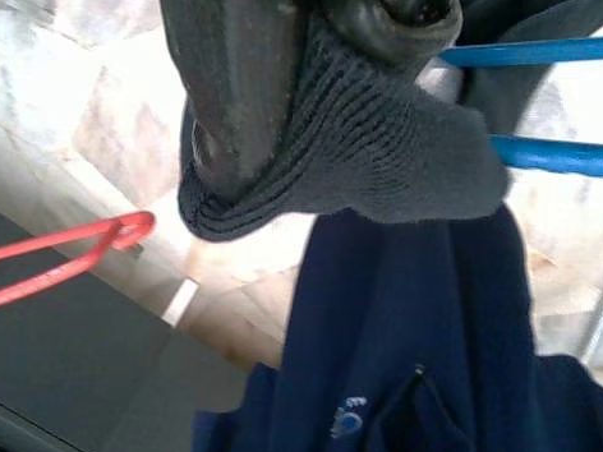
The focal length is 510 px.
The distance between the lens and pixel (193, 270) is 127.2 centimetres.
Of pixel (323, 298) and pixel (437, 367), the shallower in depth is pixel (437, 367).
The depth of pixel (373, 384) is 47.9 centimetres.
Relative to the camera, pixel (225, 310) is deeper than pixel (565, 370) by 86.0 centimetres.
In this image, the depth of pixel (19, 164) is roughly 119.2 centimetres.
